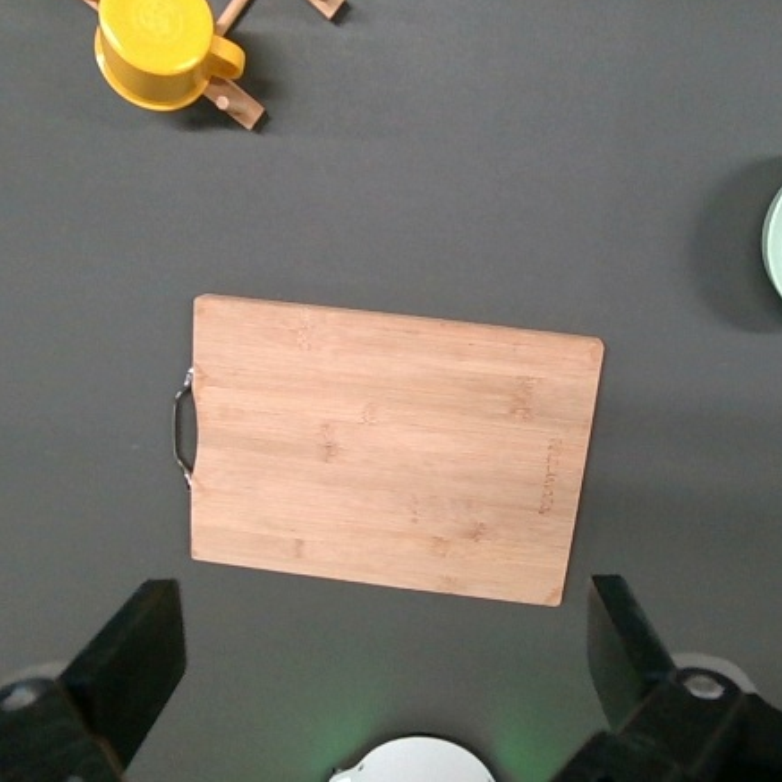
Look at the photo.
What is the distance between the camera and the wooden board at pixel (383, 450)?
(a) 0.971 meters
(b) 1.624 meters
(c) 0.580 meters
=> c
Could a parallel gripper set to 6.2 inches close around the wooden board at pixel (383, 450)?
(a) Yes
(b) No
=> b
